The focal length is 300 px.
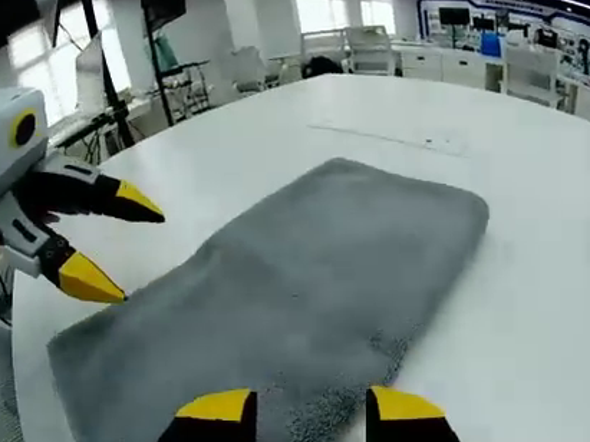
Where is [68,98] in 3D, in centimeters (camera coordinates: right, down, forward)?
(-323.3, -188.4, 322.4)

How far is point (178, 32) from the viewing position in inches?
157.04

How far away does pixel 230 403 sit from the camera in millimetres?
86

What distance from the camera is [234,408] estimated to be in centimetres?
8.3

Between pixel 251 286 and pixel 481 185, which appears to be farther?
pixel 481 185

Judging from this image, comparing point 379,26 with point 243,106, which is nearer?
point 243,106

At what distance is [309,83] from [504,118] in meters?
0.663

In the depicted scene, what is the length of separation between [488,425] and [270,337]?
139 millimetres

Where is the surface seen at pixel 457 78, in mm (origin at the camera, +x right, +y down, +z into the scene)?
(1355, -1263, 2134)

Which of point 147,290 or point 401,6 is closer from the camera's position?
point 147,290

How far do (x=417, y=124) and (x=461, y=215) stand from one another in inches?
12.46

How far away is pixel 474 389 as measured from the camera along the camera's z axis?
130 mm

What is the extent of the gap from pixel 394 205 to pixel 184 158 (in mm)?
407

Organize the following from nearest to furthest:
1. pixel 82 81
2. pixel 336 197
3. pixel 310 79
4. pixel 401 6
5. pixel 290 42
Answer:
pixel 336 197
pixel 82 81
pixel 310 79
pixel 290 42
pixel 401 6

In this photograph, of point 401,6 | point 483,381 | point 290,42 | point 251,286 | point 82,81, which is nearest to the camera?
point 483,381

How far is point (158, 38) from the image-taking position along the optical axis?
5.210 feet

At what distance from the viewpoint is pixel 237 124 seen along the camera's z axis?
25.82 inches

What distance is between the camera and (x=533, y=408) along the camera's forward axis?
107mm

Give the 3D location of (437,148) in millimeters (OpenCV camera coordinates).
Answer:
(201, -108, 395)

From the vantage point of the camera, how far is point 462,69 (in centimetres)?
206.3

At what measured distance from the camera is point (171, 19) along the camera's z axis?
1.527 m

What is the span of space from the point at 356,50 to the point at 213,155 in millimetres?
2745

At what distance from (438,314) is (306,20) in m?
6.030
